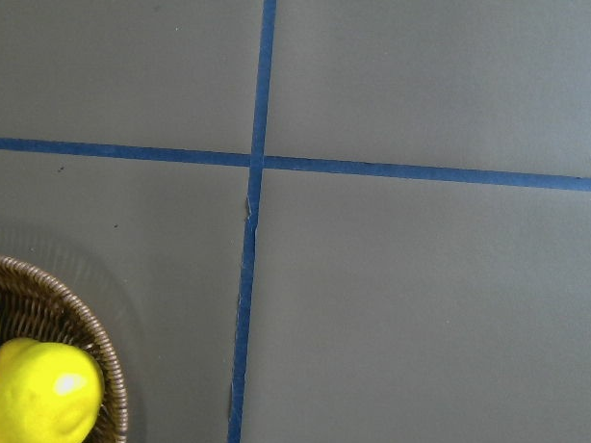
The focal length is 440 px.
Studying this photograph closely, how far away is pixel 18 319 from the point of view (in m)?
0.353

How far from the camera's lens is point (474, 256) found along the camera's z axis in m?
0.340

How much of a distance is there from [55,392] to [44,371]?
0.051ft

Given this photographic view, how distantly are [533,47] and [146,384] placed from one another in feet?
1.310

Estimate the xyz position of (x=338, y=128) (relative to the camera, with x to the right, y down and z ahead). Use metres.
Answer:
(0.033, -0.072, 0.347)

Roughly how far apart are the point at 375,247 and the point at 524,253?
11.2 cm

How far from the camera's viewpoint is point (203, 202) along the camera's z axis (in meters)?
0.353

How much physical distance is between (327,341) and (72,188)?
0.238 meters

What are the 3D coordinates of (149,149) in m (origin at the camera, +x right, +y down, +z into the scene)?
(-0.116, -0.057, 0.356)

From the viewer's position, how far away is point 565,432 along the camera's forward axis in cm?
33.5

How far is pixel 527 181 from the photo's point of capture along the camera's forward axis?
338 millimetres

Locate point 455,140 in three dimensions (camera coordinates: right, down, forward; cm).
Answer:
(12.3, -6.2, 34.1)

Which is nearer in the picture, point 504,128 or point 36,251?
point 504,128

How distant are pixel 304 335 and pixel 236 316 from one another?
2.20 inches

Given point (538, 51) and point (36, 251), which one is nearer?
point (538, 51)

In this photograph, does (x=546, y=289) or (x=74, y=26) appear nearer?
(x=546, y=289)

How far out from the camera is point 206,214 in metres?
0.353

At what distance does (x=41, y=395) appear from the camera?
0.288 metres

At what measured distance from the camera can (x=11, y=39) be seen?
0.364 meters

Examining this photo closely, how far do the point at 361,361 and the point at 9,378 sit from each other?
0.243 metres

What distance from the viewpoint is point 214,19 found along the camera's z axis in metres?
0.354
